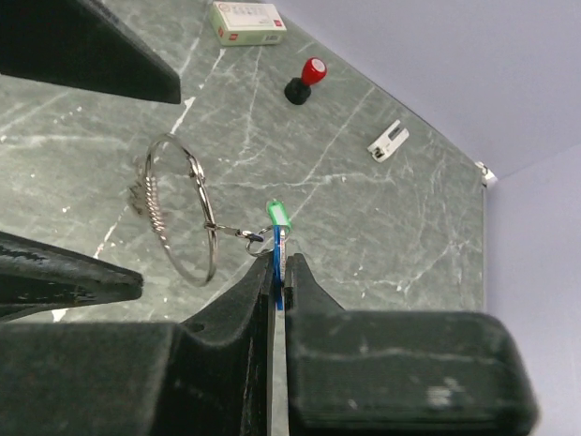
> distance from the surface at x=67, y=91 to the surface at x=267, y=202? [cm] Digits only.
27.3
> Tell me how far into the scene the surface at x=377, y=22 sits, measured from the camera. [cm] Digits only.
66.1
> Which is further into the scene, the surface at x=68, y=170 or the surface at x=456, y=212?
surface at x=456, y=212
> So how far is the surface at x=377, y=22 from the surface at x=456, y=212? [cm] Digits only.
39.0
